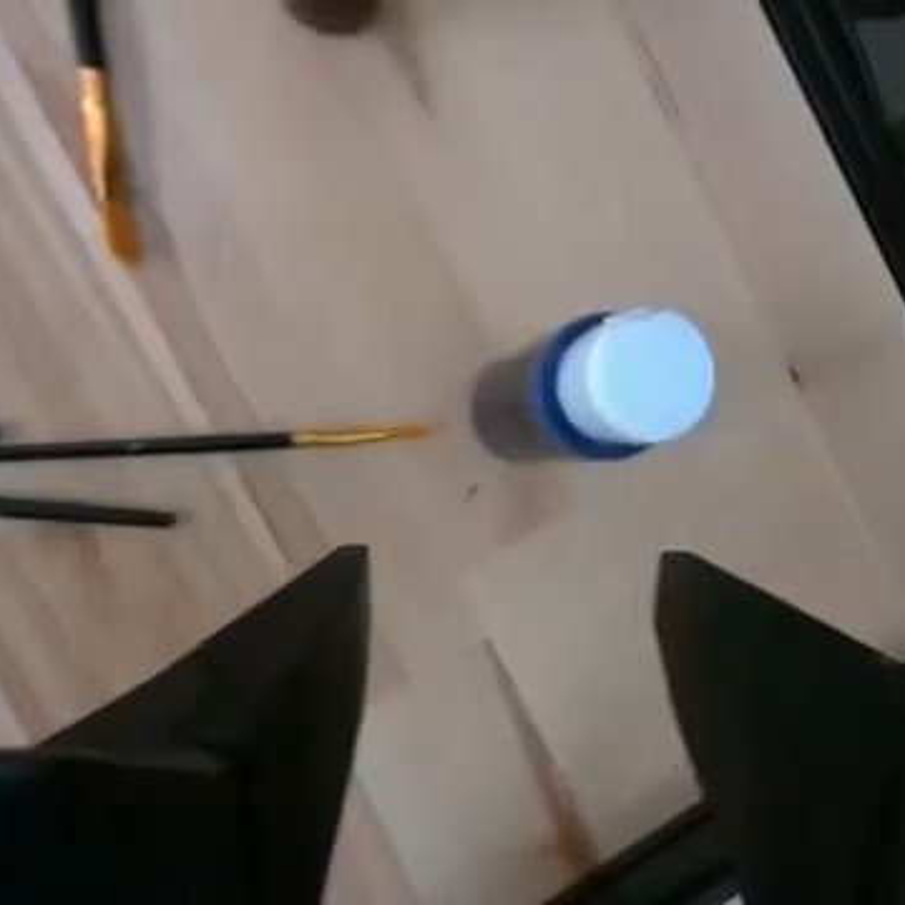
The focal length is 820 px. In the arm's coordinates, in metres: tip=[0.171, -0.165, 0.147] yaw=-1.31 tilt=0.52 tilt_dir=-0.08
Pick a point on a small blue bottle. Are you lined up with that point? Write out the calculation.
Small blue bottle: pixel (602, 385)
Where the gripper would land: (393, 587)
Error right in the picture ≈ 0.027 m
Error up in the picture ≈ 0.039 m
Picture right, in the arm's axes = (cos(yaw), sin(yaw)) = (cos(-1.31), sin(-1.31)) = (0.258, -0.966)
Picture up, in the arm's axes = (-sin(yaw), cos(yaw)) = (0.966, 0.258)
Move = error right × picture right + error up × picture up = 0.027 × (0.258, -0.966) + 0.039 × (0.966, 0.258) = (0.045, -0.016) m
Goal = tip + move = (0.171, -0.165) + (0.045, -0.016) = (0.216, -0.181) m
Length of the move = √(0.045² + (-0.016)²) = 0.048 m
Lined up (within 0.02 m)? 0.048 ≥ 0.02, so no
